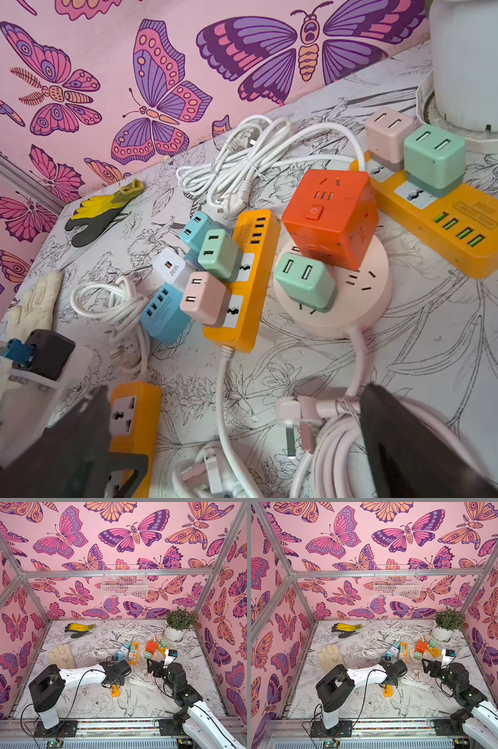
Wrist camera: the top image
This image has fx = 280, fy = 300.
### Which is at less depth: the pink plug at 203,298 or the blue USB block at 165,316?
pink plug

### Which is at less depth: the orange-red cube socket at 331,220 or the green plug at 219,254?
orange-red cube socket

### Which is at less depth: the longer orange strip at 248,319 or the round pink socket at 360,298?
round pink socket

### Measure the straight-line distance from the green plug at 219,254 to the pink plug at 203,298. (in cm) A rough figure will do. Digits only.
5

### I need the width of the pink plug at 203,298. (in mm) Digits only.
51

